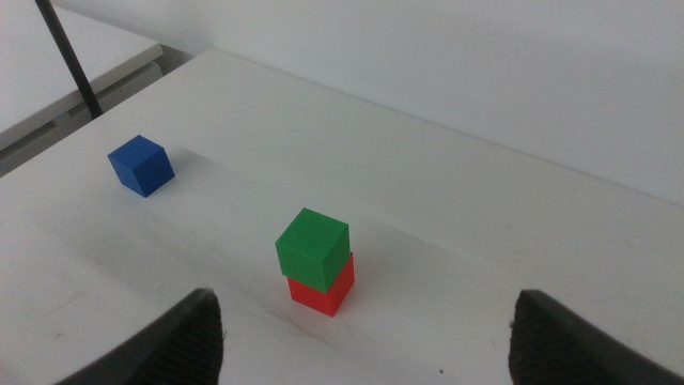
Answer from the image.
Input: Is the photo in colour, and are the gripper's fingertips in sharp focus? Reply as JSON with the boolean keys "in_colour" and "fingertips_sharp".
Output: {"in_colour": true, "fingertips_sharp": false}
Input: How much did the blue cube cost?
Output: The photo doesn't show what the blue cube cost, so I can't tell.
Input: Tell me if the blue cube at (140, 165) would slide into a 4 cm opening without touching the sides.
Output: No.
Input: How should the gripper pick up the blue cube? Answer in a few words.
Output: Grip two opposite sides, then lift.
